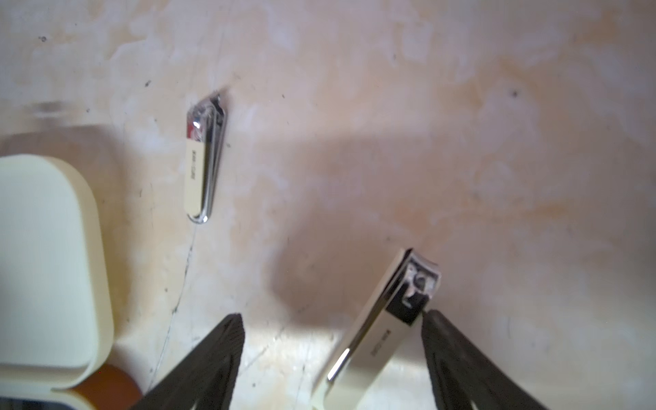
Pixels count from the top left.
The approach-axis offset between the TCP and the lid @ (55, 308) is 0.03 meters.
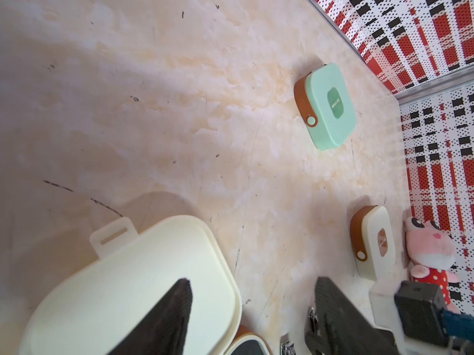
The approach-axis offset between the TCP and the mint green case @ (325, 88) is 0.24 meters.
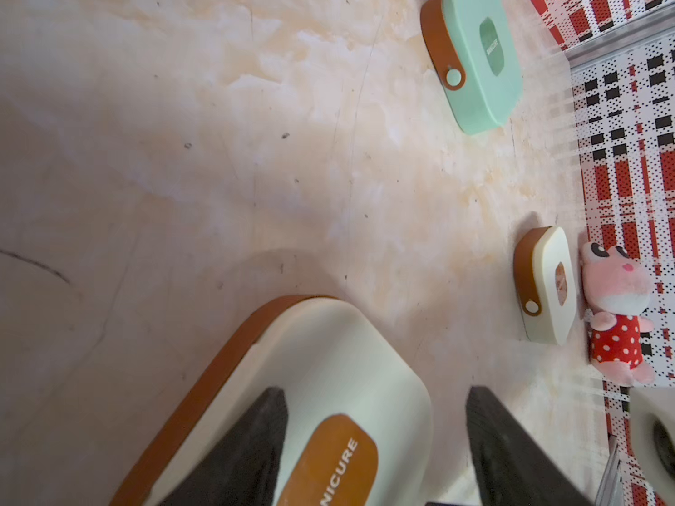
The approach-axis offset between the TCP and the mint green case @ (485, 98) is 0.19 meters.
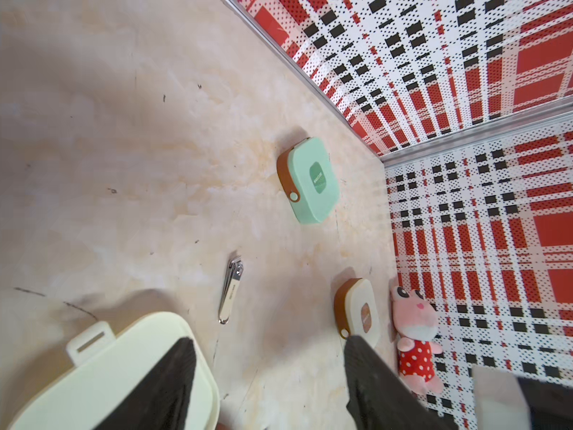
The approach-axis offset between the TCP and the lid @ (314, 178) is 0.27 meters.
